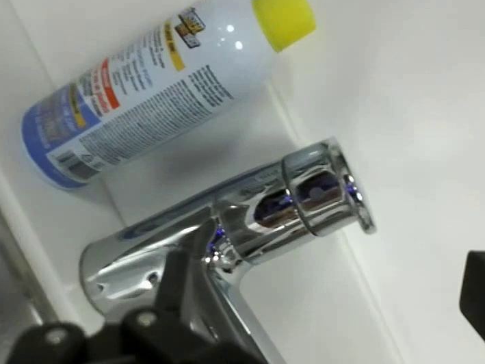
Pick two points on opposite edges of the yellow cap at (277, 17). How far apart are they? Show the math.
Physical span ≈ 3.0 cm
Endpoints: (260, 27), (307, 2)
Apparent span = √((307 − 260)² + (27 − 2)²) = 53 px
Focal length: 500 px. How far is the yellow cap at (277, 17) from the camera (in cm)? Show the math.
Distance from the camera = focal length × physical span ÷ apparent span = 500 × 3.0 ÷ 53 = 28.3 cm
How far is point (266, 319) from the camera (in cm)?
38.2
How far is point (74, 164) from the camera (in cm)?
32.8
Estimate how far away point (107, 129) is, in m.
0.312
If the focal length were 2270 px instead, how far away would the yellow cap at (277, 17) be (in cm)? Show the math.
Distance from the camera = focal length × physical span ÷ apparent span = 2270 × 3.0 ÷ 53 = 128.5 cm
